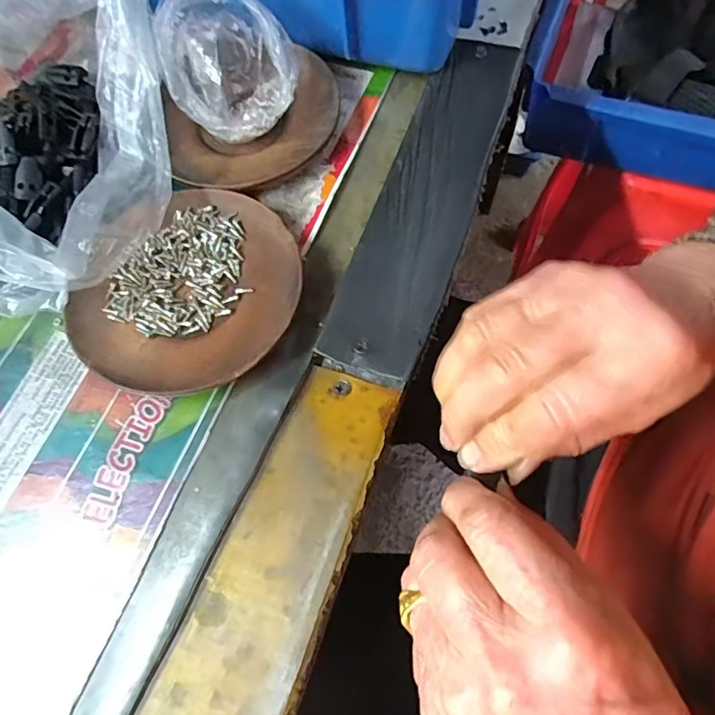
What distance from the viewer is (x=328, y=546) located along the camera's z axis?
223 millimetres

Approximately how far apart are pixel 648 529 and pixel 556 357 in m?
0.160

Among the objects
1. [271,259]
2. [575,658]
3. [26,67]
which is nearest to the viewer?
[575,658]

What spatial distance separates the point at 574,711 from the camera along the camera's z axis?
14.4 centimetres

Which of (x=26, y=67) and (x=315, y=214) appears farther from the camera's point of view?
(x=26, y=67)

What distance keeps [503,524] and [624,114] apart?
0.361 metres

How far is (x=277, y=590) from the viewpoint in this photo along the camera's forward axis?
22.2 centimetres

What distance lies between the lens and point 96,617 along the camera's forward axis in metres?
0.221

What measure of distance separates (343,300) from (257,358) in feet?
0.168

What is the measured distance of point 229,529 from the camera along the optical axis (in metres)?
0.232

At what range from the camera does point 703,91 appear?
1.375 feet

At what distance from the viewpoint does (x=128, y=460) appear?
0.812 ft

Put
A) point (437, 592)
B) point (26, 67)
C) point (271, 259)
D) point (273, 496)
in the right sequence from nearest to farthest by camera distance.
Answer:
point (437, 592) → point (273, 496) → point (271, 259) → point (26, 67)

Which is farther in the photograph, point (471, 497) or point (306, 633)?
point (306, 633)

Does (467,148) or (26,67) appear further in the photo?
(26,67)

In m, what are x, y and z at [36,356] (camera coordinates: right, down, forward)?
(-0.164, -0.001, 0.272)

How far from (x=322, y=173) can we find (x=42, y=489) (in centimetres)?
21.8

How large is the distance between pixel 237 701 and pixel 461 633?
10.3cm

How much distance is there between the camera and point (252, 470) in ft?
0.783

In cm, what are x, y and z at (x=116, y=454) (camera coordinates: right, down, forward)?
(-11.3, 4.6, 24.9)

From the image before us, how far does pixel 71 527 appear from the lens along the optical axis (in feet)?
0.774

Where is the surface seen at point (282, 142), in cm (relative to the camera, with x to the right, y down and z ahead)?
(-4.4, -12.5, 30.9)

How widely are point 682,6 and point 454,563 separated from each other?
608 mm
